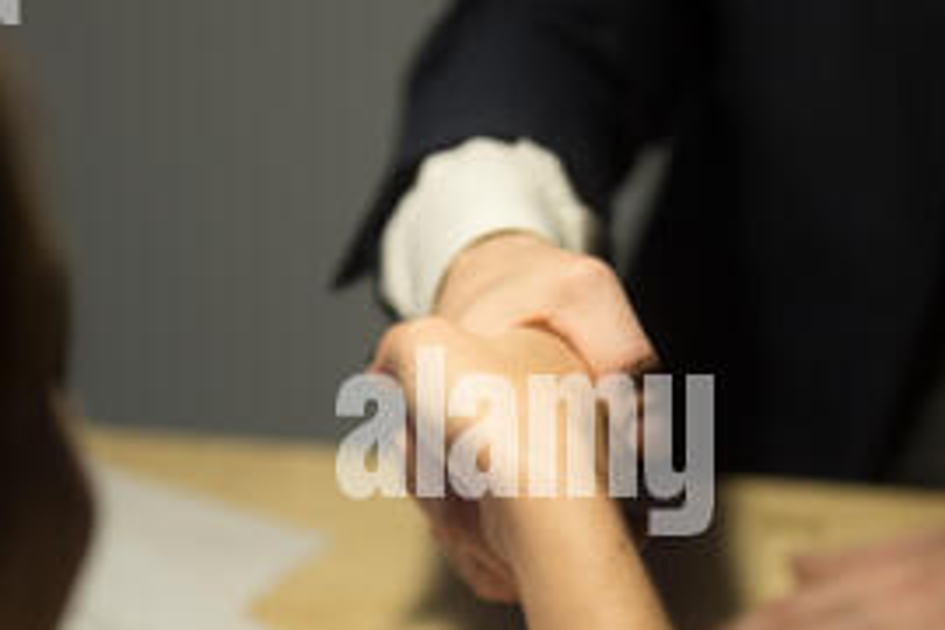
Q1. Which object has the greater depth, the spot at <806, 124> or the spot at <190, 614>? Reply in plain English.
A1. The spot at <806, 124> is farther.

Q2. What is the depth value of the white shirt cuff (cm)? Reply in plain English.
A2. 97.2 cm or so.

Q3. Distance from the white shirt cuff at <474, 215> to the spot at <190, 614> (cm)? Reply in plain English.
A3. roughly 24.4 cm

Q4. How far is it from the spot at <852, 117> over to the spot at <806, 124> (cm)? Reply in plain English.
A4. Approximately 3.1 cm.

